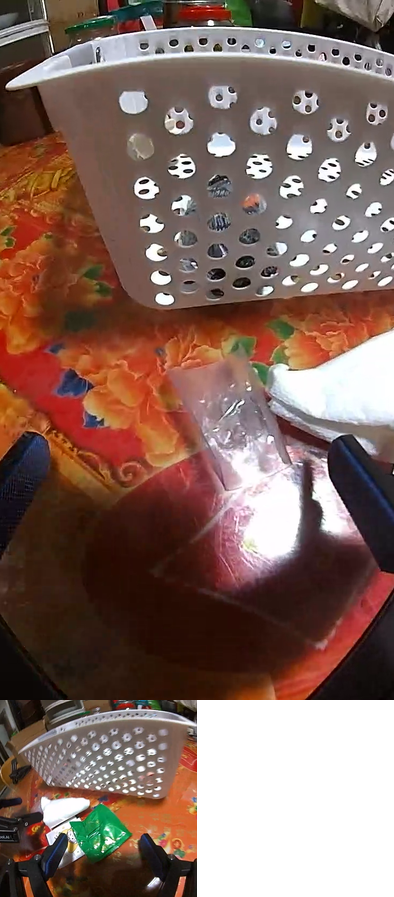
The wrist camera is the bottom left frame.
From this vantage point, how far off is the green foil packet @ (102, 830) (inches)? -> 5.4in
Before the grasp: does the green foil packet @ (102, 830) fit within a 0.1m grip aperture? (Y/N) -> Y
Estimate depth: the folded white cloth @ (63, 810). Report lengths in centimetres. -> 15.5cm
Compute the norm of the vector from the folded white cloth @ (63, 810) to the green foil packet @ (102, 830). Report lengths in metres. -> 0.067m
